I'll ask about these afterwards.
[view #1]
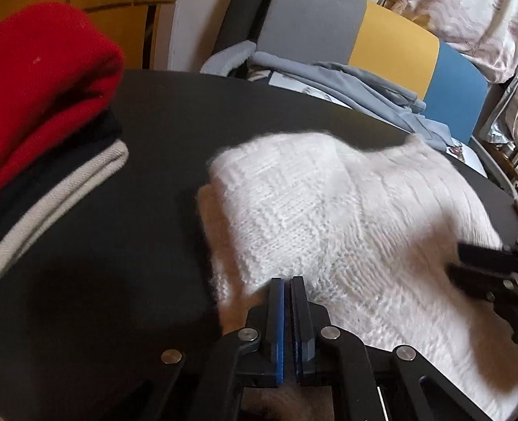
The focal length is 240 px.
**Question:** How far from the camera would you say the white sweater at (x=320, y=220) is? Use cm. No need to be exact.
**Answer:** 13 centimeters

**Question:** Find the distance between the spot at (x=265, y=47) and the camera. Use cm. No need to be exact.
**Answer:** 83 centimeters

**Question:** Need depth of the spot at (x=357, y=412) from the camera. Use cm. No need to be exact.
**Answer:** 4 centimeters

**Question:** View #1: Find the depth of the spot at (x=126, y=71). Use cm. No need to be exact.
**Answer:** 37 centimeters

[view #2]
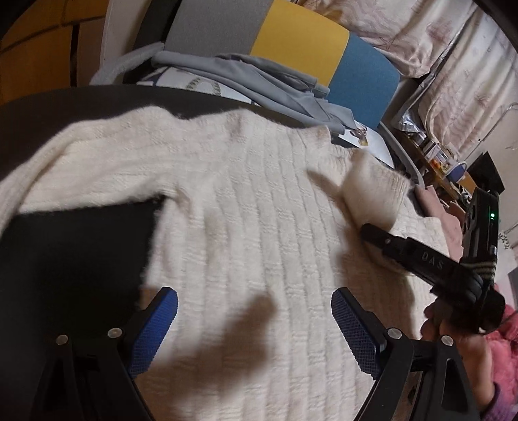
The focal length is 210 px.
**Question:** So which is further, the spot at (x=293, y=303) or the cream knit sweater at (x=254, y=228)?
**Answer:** the cream knit sweater at (x=254, y=228)

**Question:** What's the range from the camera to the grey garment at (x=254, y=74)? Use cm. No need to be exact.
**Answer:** 65 centimeters

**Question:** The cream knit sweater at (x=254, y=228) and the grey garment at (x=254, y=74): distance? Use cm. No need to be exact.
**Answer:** 69 centimeters

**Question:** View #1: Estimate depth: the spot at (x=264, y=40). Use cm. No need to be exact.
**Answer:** 81 centimeters

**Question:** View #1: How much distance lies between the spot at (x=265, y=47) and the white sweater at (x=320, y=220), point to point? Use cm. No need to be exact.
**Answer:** 96 centimeters

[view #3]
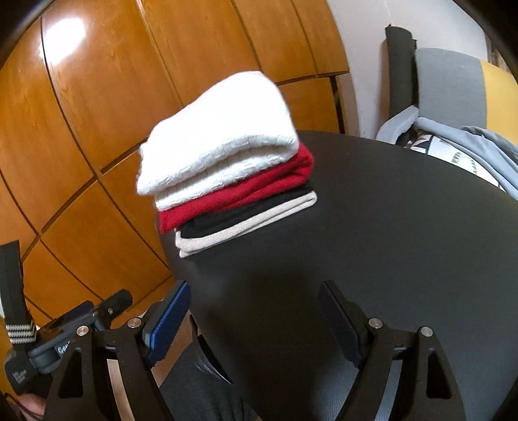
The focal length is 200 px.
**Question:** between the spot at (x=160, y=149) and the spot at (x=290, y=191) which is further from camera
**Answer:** the spot at (x=290, y=191)

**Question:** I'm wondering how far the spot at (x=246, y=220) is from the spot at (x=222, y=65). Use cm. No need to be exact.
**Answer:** 70 centimeters

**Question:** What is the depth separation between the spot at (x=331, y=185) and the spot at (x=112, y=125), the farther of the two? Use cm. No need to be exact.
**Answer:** 19 centimeters

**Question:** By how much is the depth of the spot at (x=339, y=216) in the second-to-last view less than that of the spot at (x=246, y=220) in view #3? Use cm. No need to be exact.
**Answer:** 6 centimeters

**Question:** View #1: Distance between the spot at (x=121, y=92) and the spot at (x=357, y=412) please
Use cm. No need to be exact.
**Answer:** 43 centimeters

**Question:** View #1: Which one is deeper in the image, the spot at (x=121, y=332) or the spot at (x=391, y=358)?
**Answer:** the spot at (x=121, y=332)

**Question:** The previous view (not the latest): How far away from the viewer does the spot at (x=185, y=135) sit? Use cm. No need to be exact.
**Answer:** 22 centimeters

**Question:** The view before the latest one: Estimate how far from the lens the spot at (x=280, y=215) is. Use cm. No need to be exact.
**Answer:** 20 centimeters

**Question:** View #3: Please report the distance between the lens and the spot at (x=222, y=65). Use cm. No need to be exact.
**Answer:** 59 centimeters

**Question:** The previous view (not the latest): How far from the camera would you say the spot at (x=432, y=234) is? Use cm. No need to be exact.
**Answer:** 33 centimeters

